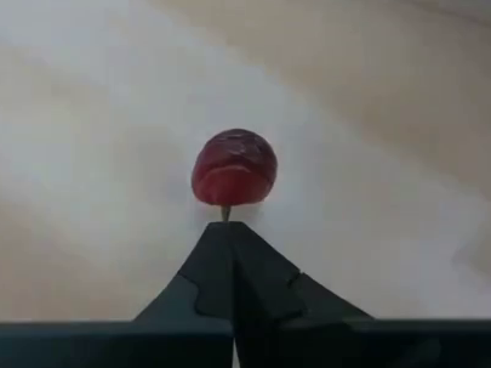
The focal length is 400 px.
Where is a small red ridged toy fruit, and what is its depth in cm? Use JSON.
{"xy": [237, 165], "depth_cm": 10.1}
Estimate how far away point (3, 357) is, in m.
0.035
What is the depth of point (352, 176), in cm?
12.8
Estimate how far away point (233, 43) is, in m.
0.145
